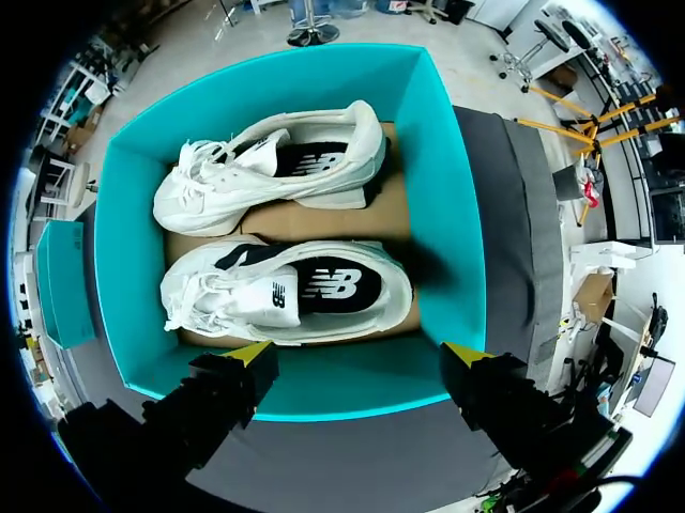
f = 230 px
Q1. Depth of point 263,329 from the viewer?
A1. I'd say 16.8 cm.

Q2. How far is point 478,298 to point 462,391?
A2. Roughly 8.0 cm in a straight line.

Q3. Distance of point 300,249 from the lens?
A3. 17.1 cm from the camera.

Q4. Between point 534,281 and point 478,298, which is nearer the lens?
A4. Pretty sure it's point 478,298.

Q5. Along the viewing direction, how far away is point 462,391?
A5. I'd estimate 7.8 cm.

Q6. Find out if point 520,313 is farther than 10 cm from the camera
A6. Yes.

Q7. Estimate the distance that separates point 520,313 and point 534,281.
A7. Approximately 5.9 cm.

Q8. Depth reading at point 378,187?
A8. 25.9 cm.

